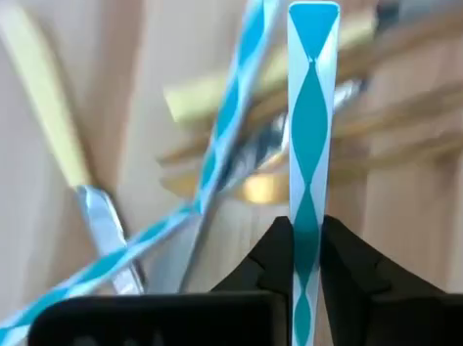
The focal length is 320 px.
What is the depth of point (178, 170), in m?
0.175
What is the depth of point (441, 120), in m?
0.163
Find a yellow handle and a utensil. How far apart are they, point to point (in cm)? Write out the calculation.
Yellow handle: pixel (23, 40), depth ≈ 19.6 cm
Utensil: pixel (32, 57), depth ≈ 19.4 cm
Offset in the image plane ≈ 1.3 cm
Depth offset = 19.6 - 19.4 = 0.2 cm
Distance = √(offset in the image plane² + depth offset²) = √(1.3² + 0.2²) = 1.3 cm
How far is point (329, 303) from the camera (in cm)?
9.1
